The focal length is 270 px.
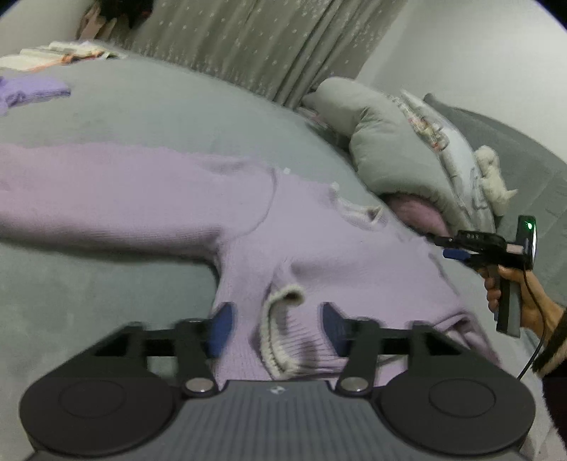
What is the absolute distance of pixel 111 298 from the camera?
14.6cm

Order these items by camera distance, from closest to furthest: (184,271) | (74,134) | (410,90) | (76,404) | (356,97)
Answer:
(76,404)
(184,271)
(74,134)
(356,97)
(410,90)

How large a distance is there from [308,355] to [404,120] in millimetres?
835

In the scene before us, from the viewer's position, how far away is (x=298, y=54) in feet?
6.026

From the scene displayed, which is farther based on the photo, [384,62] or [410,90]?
[384,62]

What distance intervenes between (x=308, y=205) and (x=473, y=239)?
0.898ft

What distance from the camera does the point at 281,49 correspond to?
1.785 meters

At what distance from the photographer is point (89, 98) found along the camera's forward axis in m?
0.351

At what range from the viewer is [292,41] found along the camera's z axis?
68.47 inches

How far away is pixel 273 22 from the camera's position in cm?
159.8

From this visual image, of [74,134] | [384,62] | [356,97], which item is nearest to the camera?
[74,134]

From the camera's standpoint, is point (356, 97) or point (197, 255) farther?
point (356, 97)

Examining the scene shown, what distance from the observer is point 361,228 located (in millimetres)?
401

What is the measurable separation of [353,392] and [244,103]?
95.9 centimetres

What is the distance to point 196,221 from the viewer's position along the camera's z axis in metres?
0.214

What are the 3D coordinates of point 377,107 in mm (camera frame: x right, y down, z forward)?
(339, -460, 753)

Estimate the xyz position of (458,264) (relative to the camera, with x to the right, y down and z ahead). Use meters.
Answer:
(0.556, 0.056, 0.667)

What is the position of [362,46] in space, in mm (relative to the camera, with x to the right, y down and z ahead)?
(796, -1828, 1829)

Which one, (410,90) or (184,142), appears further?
(410,90)

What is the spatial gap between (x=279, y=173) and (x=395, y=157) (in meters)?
0.465

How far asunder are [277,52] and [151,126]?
2038 mm

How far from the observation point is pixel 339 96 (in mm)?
914

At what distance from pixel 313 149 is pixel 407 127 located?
1.025 feet
